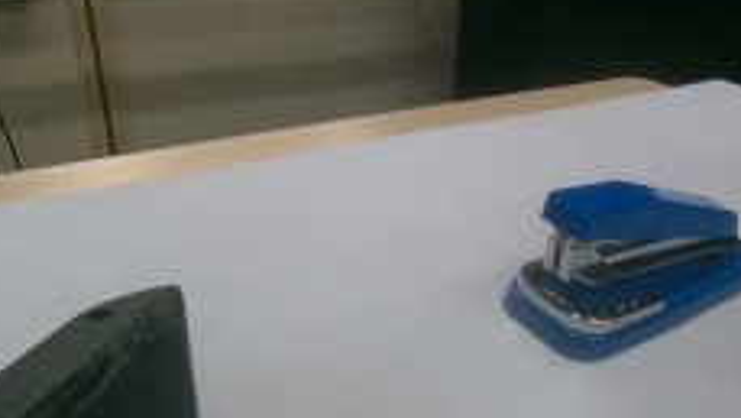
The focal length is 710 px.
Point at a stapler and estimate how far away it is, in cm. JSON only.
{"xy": [645, 260], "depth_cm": 30.9}
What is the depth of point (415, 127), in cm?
58.7
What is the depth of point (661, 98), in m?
0.644
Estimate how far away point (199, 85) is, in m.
1.530
